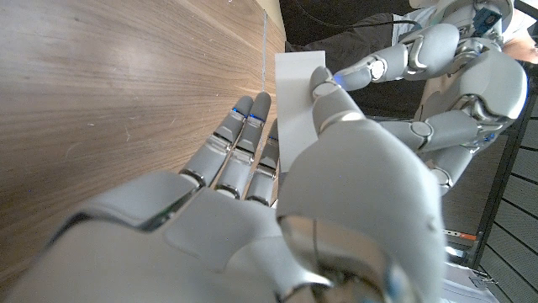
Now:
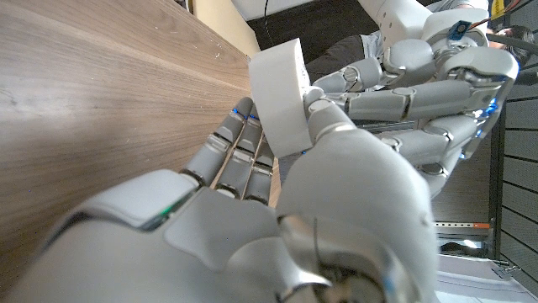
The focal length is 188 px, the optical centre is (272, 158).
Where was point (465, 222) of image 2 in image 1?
[453, 230]
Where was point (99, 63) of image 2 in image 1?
out of view
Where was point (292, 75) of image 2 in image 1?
moved
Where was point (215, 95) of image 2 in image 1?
[222, 46]
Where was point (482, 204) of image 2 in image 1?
[474, 216]
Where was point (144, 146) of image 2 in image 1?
[133, 82]
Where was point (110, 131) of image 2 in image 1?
[94, 54]
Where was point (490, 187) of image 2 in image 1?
[487, 201]
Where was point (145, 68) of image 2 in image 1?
out of view
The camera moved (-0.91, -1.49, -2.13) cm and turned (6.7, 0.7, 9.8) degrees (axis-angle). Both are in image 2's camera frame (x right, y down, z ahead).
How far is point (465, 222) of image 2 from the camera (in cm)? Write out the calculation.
Match in image 1: (453, 230)
Lens distortion: small
Corrected for the turn = (453, 230) rotated by (-6.7, -0.7, -9.8) degrees = (468, 222)
Shift in x = 468 - 465 = 3 px, too small to triangulate
Depth ≈ 183.4 cm
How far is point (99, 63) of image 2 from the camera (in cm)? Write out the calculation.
Match in image 1: out of view, so can't triangulate
Depth ≈ 22.3 cm
